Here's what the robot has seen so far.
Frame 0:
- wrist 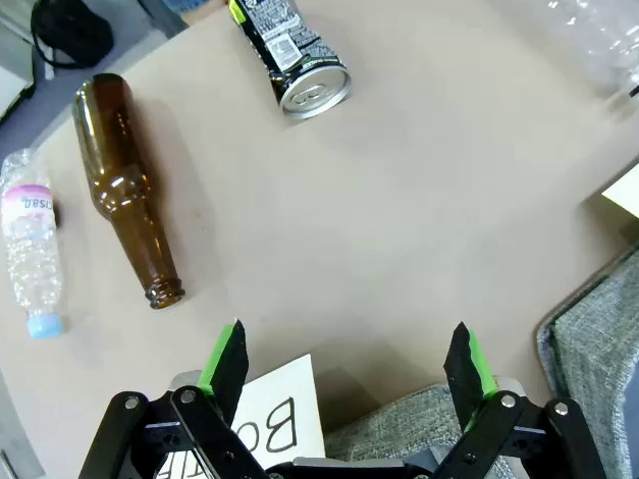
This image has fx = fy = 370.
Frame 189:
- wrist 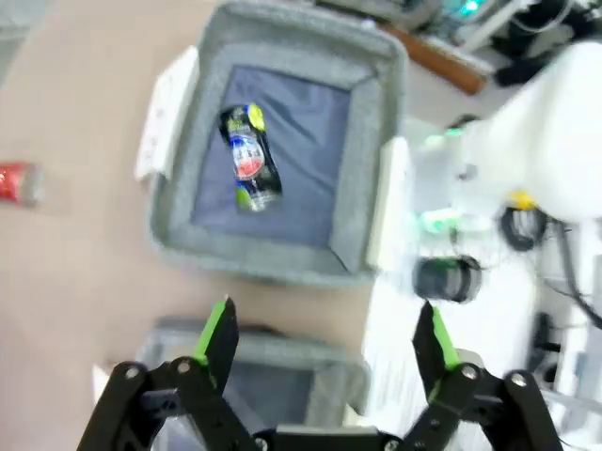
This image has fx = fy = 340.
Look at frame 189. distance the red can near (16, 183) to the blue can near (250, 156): 277 millimetres
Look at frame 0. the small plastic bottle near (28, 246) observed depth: 250 millimetres
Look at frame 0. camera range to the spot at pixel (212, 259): 255 millimetres
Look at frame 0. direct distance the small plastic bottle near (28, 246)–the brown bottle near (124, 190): 128 millimetres
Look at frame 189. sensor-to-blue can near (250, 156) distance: 340 millimetres
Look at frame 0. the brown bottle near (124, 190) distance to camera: 227 millimetres
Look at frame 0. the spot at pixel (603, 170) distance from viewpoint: 217 millimetres
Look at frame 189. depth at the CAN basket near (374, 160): 380 millimetres
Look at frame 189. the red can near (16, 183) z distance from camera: 286 millimetres
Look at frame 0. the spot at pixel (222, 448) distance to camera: 74 millimetres
